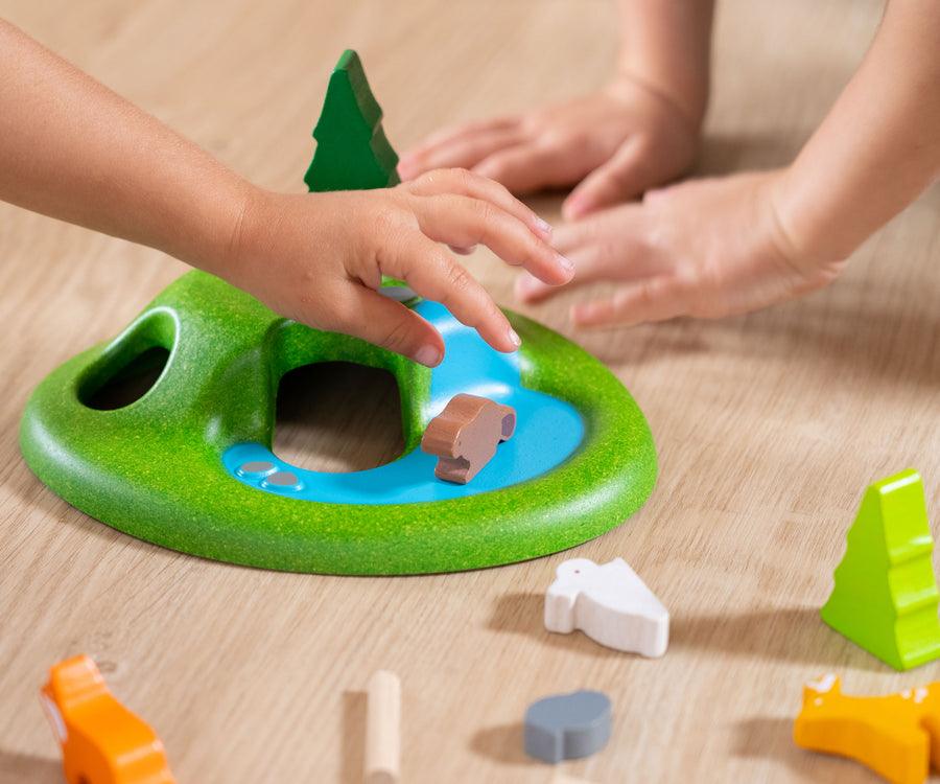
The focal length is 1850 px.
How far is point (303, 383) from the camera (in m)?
0.826
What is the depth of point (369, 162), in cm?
78.2
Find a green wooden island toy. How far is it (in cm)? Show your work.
Location: (333, 516)
Endpoints: (30, 401), (652, 448)
Apparent size = √((652 - 30)² + (448 - 401)²) = 624 px
Real size ≈ 24.7 cm
Depth = focal length · real size / apparent size = 1850 · 24.7 / 624 = 73.2 cm
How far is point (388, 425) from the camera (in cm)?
79.6
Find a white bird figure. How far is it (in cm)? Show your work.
Location: (607, 606)
Endpoints: (553, 582), (668, 633)
Apparent size = √((668 - 553)² + (633 - 582)²) = 126 px
Real size ≈ 4.5 cm
Depth = focal length · real size / apparent size = 1850 · 4.5 / 126 = 66.1 cm
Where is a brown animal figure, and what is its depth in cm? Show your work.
Location: (467, 436)
Endpoints: (435, 468), (501, 405)
Apparent size = √((501 - 435)² + (468 - 405)²) = 91 px
Real size ≈ 3.6 cm
Depth = focal length · real size / apparent size = 1850 · 3.6 / 91 = 73.2 cm
